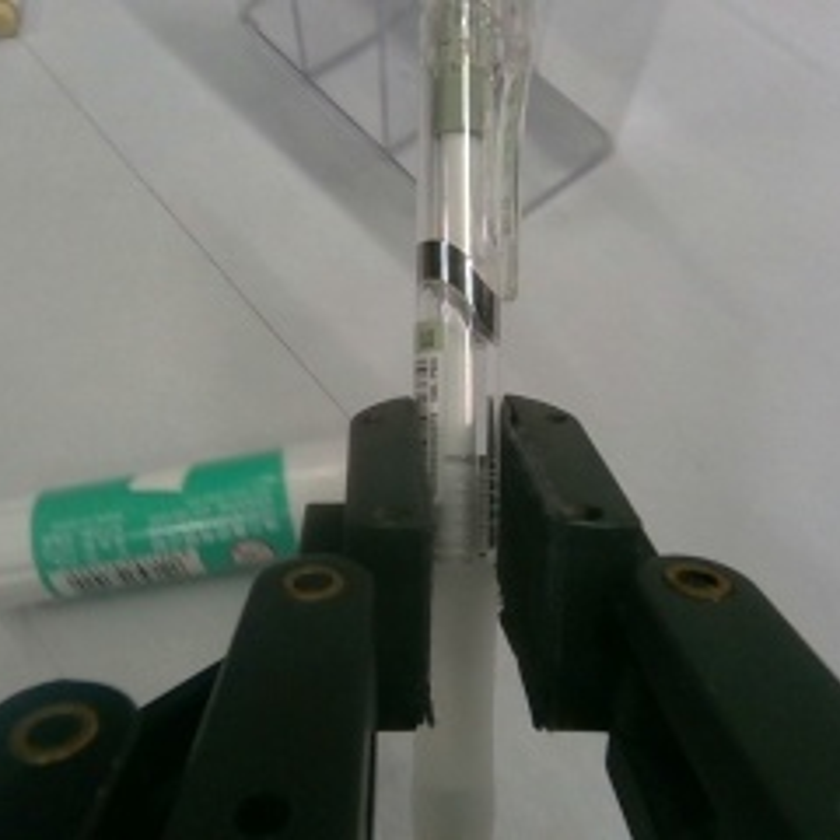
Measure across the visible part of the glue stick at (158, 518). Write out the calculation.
Actual span ≈ 2.3 cm
Opposite edges: (151, 475), (169, 578)
Apparent span = √((169 − 151)² + (578 − 475)²) = 105 px
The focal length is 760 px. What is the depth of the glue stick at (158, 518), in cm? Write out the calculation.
Depth = focal length × actual span / apparent span = 760 × 2.3 / 105 = 16.6 cm
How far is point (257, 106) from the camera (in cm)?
24.2
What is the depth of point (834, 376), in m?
0.202
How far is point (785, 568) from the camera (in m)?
0.183
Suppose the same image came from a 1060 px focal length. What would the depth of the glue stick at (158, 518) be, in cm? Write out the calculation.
Depth = focal length × actual span / apparent span = 1060 × 2.3 / 105 = 23.2 cm
